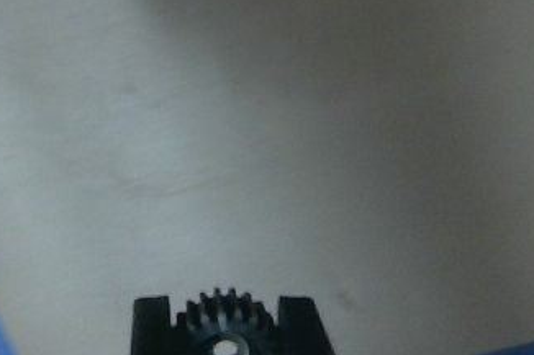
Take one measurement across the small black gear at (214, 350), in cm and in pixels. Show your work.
True span ≈ 1.8 cm
Endpoints: (178, 352), (276, 349)
Span in pixels = √((276 - 178)² + (352 - 349)²) = 98 px
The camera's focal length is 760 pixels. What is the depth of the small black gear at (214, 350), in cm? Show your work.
Distance from the camera = focal length × true span / span in pixels = 760 × 1.8 / 98 = 14.0 cm
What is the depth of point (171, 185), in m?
0.28
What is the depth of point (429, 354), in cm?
30.6
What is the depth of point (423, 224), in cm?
28.6
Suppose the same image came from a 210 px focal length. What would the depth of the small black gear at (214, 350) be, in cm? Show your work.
Distance from the camera = focal length × true span / span in pixels = 210 × 1.8 / 98 = 3.9 cm
